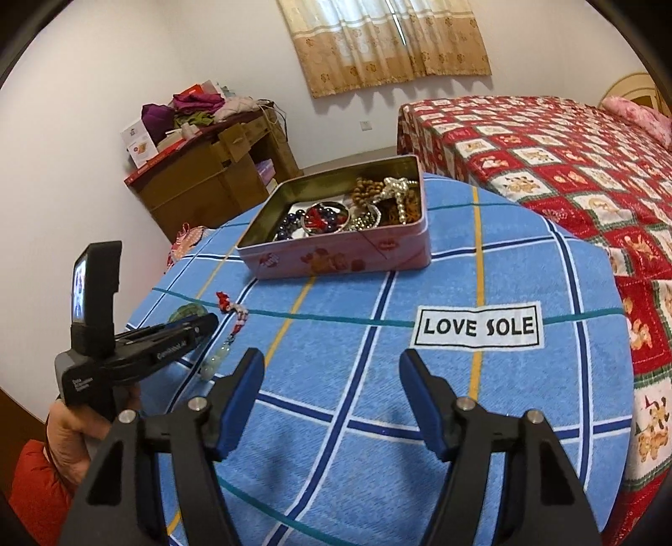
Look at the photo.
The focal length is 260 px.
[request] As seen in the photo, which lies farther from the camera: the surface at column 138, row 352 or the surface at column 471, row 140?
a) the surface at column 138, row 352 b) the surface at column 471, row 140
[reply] b)
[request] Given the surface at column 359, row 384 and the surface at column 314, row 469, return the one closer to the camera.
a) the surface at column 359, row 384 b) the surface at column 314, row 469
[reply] b)
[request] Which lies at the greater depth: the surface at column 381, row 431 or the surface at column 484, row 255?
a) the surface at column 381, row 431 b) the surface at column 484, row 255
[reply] b)
